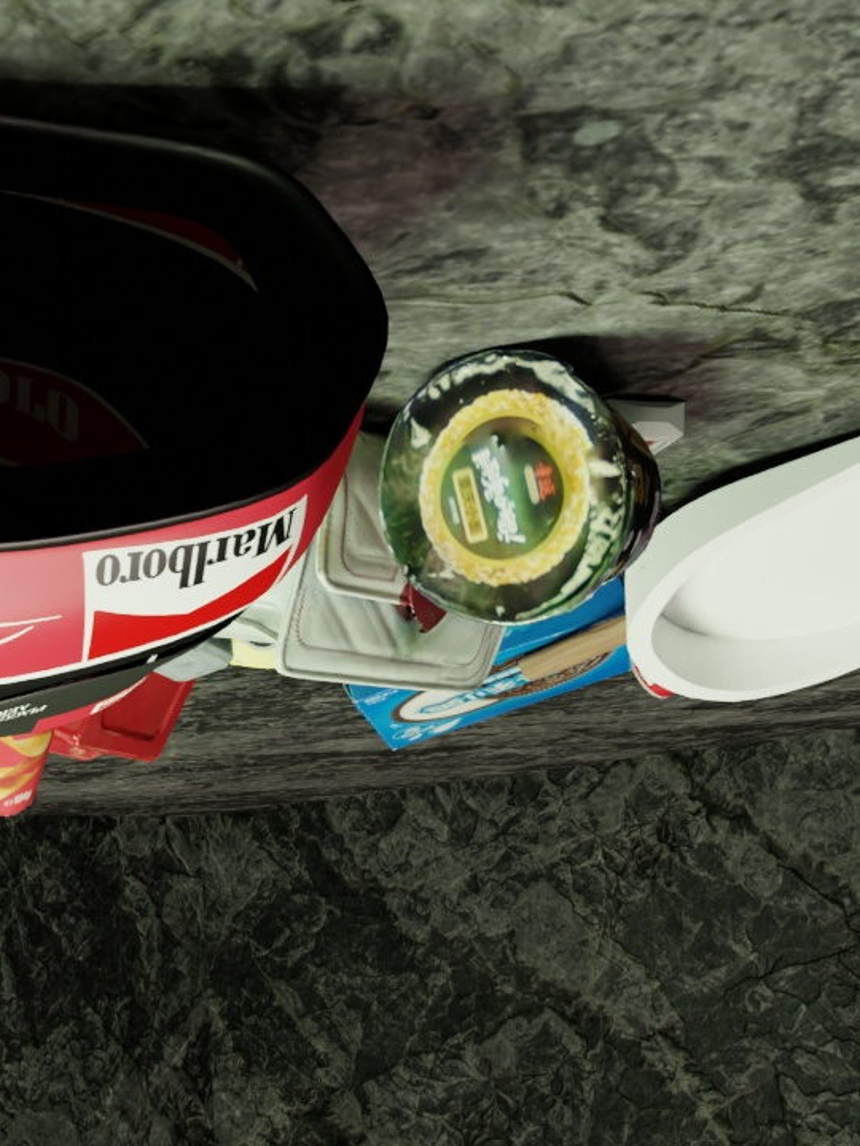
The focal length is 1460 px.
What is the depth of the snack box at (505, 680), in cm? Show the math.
Endpoints: (361, 715), (624, 611)
True span ≈ 24.0 cm
Span in the image = √((624 − 361)² + (715 − 611)²) = 283 px
Depth = focal length × true span / span in the image = 1460 × 24.0 / 283 = 123.8 cm
